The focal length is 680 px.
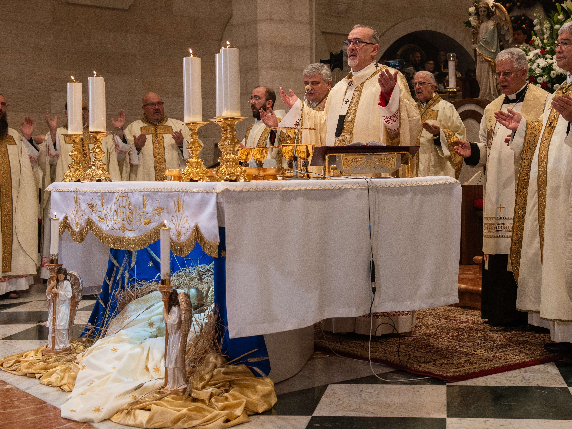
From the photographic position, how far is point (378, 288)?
11.1 ft

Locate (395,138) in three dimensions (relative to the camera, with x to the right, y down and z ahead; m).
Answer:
(0.70, -0.48, 4.33)

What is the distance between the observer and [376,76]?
14.7ft

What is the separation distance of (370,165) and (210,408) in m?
1.42

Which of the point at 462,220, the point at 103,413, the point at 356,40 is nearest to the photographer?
the point at 103,413

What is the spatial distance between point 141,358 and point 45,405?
0.49 m

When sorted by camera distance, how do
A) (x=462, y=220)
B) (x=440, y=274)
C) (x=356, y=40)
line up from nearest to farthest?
1. (x=440, y=274)
2. (x=356, y=40)
3. (x=462, y=220)

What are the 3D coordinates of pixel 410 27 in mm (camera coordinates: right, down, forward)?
(2480, -3734, 13558)

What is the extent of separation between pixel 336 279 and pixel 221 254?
1.84 feet

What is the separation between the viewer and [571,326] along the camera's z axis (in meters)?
3.93

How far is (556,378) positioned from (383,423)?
122 cm

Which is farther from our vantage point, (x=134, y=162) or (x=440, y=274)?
(x=134, y=162)

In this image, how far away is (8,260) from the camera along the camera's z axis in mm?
6655

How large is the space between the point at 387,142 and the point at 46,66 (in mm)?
6327

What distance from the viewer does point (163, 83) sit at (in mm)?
10109

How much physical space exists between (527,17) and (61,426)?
6.95 meters

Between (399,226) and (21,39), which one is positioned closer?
(399,226)

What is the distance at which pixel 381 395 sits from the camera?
10.9 feet

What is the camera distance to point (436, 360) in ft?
12.8

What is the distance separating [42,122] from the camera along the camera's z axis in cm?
918

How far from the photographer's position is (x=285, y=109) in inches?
309

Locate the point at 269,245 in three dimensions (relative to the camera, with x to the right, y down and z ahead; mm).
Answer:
(-74, 139, 3018)
